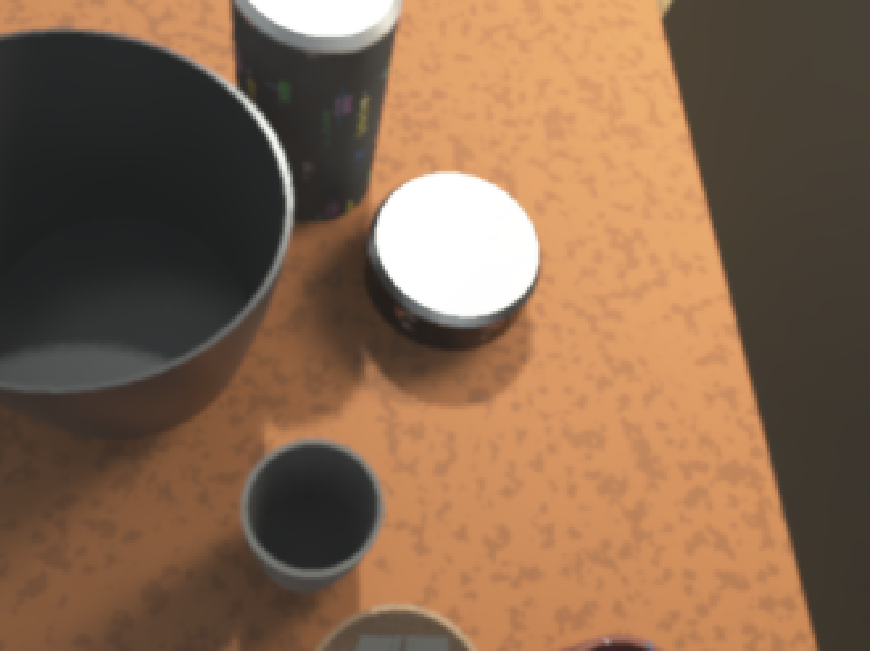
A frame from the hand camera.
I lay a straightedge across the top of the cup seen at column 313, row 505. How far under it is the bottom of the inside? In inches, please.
2.4
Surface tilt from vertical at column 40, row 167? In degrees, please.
12
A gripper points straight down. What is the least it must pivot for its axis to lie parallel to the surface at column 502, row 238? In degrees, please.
90
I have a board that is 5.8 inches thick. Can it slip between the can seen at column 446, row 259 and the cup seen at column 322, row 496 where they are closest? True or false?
false
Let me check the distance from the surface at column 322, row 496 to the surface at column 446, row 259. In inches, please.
4.9
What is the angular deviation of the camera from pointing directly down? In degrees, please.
29
